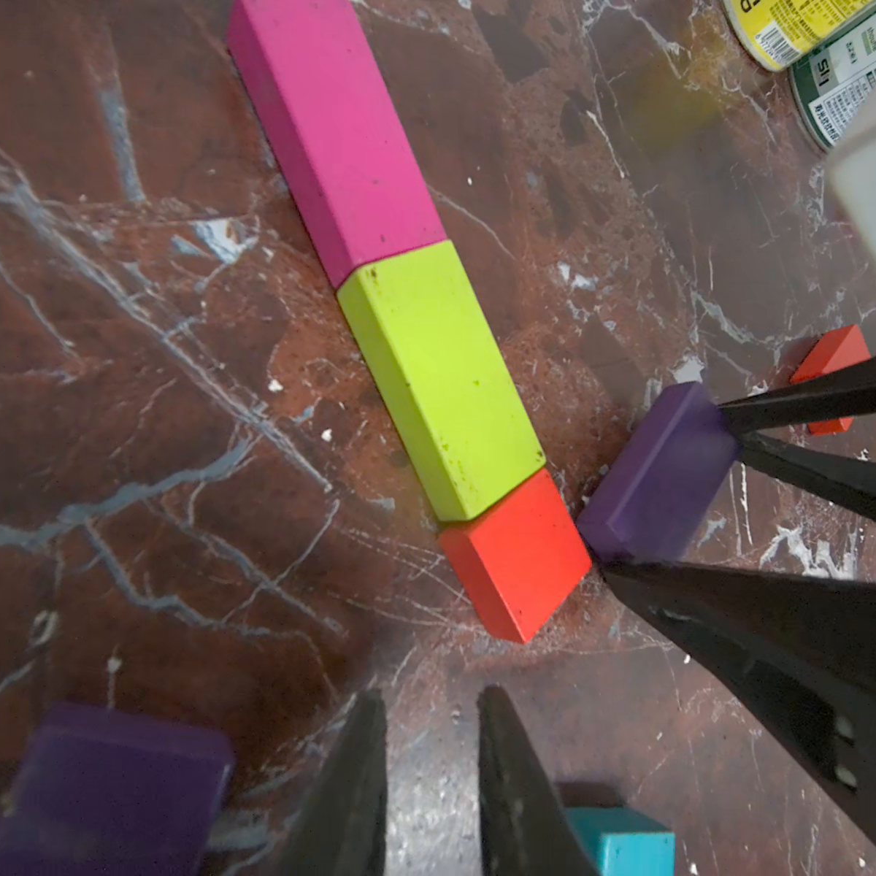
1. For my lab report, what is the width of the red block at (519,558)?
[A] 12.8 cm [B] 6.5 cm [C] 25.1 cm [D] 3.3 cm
D
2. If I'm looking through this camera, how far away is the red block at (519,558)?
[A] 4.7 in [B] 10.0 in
A
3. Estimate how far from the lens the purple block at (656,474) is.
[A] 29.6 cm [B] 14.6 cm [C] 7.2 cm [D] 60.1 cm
B
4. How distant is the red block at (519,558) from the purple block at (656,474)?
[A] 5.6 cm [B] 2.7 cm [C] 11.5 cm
A
